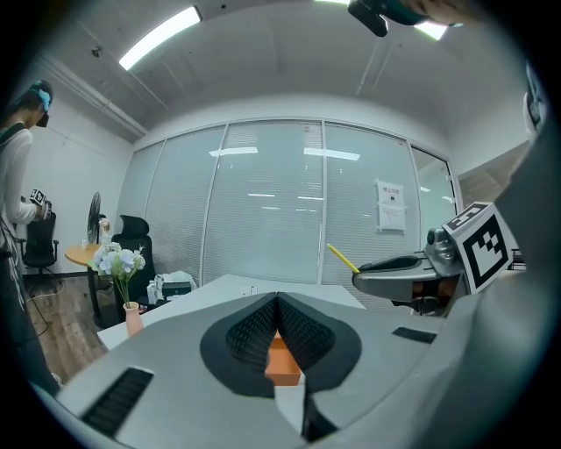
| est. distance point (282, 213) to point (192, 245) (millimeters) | 969 |
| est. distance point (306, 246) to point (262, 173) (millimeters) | 788 |
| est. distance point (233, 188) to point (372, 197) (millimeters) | 1337 |
